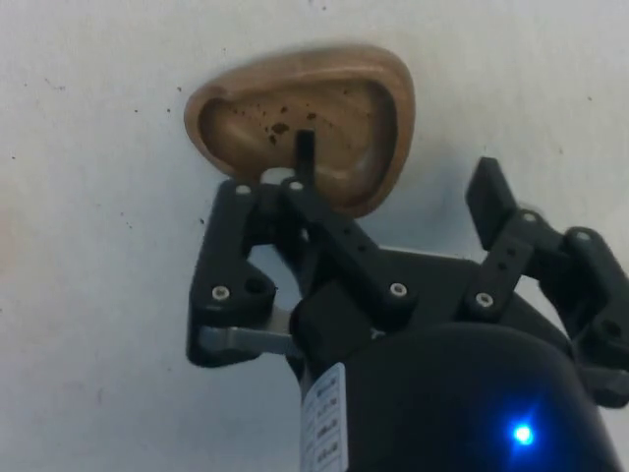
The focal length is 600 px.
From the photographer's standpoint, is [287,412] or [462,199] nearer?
[462,199]

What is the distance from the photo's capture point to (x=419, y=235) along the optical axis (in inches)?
11.97

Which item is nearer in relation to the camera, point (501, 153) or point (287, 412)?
point (501, 153)

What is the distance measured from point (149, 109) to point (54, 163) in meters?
0.05

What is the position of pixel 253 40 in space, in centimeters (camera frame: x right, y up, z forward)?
(-2.6, 8.4, 24.4)

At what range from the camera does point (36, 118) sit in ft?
0.86

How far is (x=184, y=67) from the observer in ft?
0.82

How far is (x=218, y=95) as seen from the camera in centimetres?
24.4

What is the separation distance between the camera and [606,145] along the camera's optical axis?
27.7 centimetres

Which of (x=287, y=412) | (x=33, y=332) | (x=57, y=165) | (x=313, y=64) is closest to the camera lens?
(x=313, y=64)

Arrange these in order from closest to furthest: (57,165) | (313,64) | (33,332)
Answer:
1. (313,64)
2. (57,165)
3. (33,332)

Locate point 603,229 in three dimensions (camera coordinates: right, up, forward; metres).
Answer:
(0.146, 0.009, 0.306)

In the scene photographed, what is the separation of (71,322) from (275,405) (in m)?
0.13

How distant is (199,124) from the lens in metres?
0.25

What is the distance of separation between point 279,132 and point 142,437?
9.36 inches

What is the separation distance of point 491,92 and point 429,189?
52 millimetres

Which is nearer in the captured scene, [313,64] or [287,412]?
[313,64]

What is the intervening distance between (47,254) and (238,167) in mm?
113

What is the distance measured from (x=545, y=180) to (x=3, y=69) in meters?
0.24

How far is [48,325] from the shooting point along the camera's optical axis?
33.3cm

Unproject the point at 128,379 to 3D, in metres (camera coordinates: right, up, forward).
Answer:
(-0.113, -0.079, 0.360)

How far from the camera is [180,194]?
11.25 inches

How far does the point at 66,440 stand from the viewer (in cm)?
39.1
